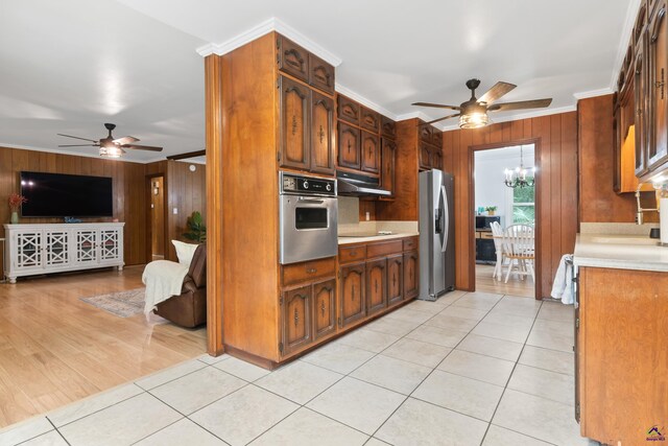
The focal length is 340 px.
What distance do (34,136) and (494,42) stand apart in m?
6.73

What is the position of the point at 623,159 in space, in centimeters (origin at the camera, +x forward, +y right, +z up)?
(306, 259, 57)

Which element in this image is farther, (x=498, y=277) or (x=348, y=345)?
(x=498, y=277)

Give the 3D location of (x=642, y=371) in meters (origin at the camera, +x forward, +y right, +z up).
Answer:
(1.48, 1.33, -0.64)

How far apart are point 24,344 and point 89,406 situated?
1.62m

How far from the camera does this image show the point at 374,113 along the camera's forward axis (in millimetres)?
4180

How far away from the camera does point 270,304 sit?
2.45 metres

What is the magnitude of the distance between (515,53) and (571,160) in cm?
205

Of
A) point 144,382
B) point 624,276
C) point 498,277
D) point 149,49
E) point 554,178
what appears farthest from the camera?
point 498,277

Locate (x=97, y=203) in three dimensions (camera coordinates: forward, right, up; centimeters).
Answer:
(709, -490, 41)

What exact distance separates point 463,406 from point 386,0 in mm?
2540

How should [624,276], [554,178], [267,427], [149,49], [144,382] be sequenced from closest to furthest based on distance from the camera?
[624,276], [267,427], [144,382], [149,49], [554,178]

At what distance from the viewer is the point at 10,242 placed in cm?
579

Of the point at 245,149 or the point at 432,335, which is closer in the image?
the point at 245,149

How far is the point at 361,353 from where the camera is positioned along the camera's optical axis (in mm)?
2768

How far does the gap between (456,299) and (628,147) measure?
8.02 feet

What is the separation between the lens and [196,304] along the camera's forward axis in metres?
3.30

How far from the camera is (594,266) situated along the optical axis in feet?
5.05

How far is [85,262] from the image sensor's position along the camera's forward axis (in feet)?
21.6

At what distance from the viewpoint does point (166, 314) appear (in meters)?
3.55

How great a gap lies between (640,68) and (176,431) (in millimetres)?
3380

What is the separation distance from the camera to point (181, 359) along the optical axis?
2.68m

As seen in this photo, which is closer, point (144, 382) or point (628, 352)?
point (628, 352)
